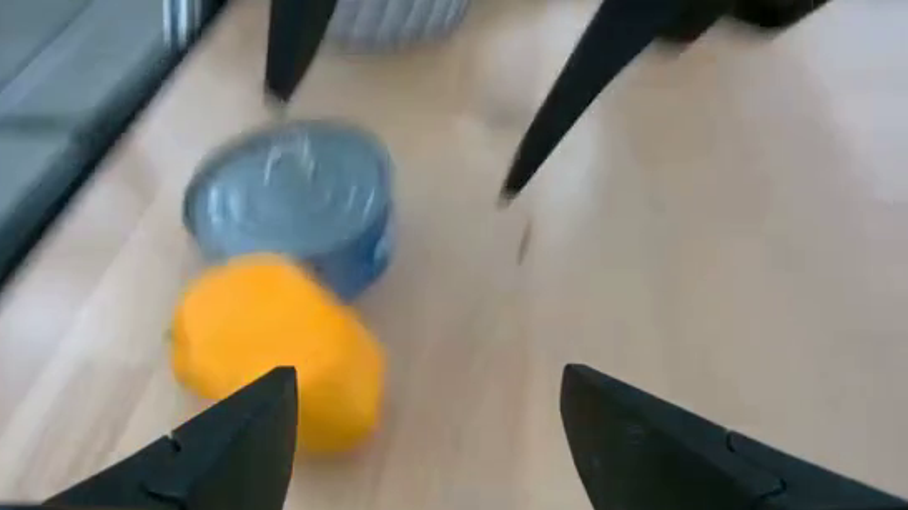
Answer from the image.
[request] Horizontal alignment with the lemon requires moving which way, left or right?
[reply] Left.
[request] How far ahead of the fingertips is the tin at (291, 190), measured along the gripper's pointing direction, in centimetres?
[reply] 12.7 centimeters.
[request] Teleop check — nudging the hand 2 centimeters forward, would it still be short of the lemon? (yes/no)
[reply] Yes.
